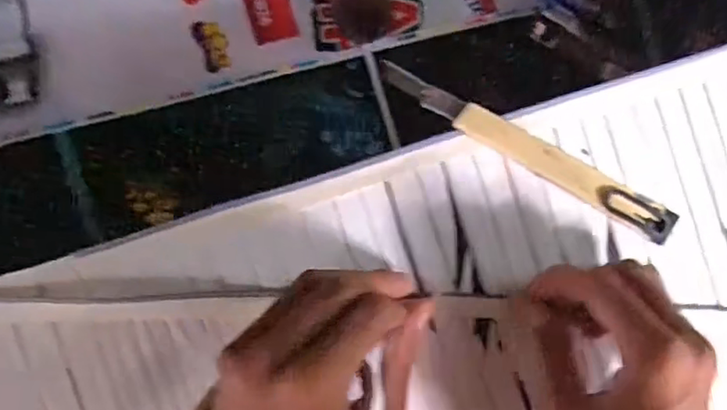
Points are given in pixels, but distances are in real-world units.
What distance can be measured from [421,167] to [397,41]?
0.18 meters

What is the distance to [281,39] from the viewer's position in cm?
48.0

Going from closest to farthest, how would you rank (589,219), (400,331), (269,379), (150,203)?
1. (269,379)
2. (400,331)
3. (589,219)
4. (150,203)

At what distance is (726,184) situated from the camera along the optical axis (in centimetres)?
32.0

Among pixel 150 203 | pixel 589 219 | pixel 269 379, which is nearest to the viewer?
pixel 269 379

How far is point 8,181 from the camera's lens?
0.47m

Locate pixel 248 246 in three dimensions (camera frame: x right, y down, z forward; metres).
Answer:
(-0.054, 0.021, 0.320)

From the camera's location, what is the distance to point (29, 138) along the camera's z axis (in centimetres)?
46.7

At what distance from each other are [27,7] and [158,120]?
0.11m

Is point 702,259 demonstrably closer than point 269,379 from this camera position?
No

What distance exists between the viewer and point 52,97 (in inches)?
18.74

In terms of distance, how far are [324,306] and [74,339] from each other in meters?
0.14

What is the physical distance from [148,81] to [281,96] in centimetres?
9.0

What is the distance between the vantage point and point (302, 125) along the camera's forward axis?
1.559ft

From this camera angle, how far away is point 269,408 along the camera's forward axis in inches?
9.25

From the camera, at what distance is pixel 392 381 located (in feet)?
0.92

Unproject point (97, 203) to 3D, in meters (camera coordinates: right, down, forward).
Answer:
(-0.179, 0.001, 0.472)

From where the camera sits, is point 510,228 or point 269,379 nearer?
point 269,379

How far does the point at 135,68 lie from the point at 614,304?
0.37 m

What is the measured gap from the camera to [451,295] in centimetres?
31.5

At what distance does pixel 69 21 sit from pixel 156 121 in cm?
8.8

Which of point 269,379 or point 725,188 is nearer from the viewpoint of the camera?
point 269,379

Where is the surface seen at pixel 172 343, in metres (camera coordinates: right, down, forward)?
(-0.090, 0.069, 0.317)
